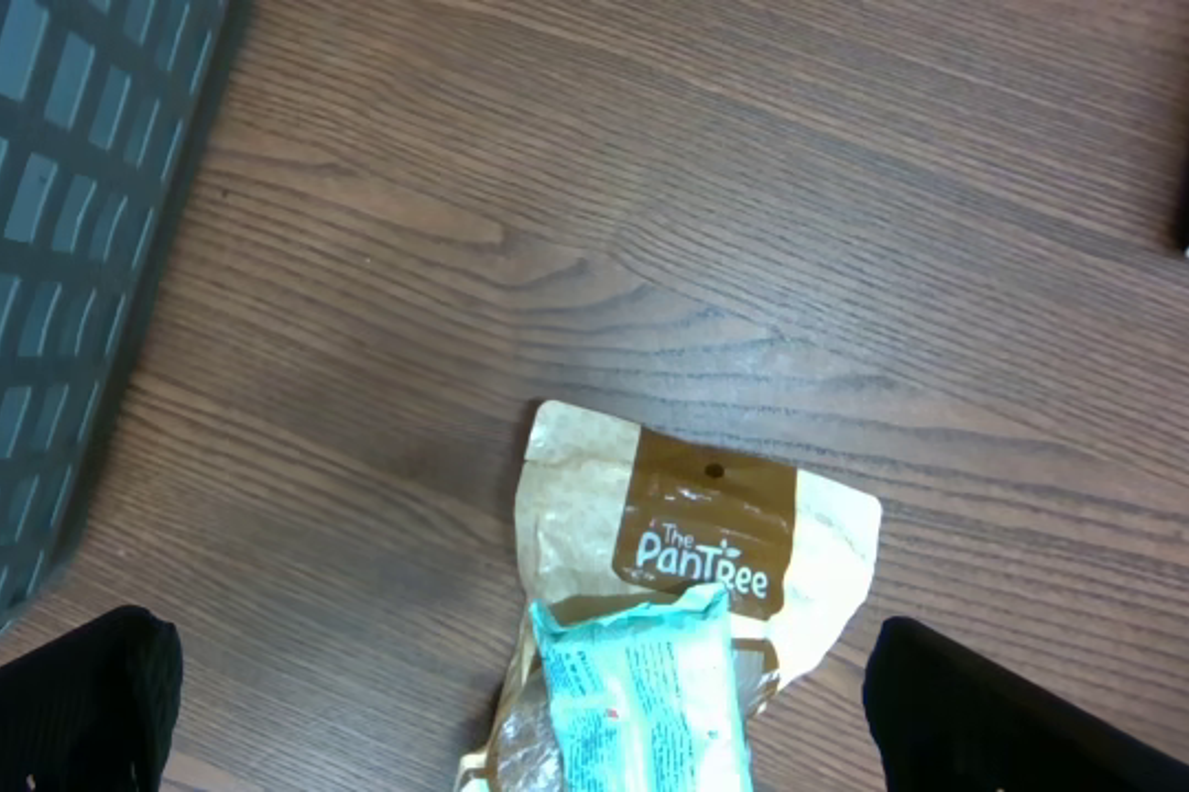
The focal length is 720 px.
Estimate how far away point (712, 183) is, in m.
0.315
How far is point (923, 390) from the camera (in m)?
0.313
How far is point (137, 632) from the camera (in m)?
0.092
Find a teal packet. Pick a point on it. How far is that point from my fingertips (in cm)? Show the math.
Where the fingertips would meet: pixel (506, 650), depth ≈ 9.5 cm
Teal packet: pixel (639, 678), depth ≈ 26.6 cm
Forward = object depth − fingertip depth = 26.6 − 9.5 = 17.1 cm
Right of the fingertips ≈ 4.8 cm
Down from the fingertips ≈ 7.1 cm
Straight-line distance = √(forward² + right² + down²) = √(17.1² + 4.8² + 7.1²) = 19.1 cm
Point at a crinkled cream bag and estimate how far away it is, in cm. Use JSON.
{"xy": [655, 515], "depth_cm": 28.3}
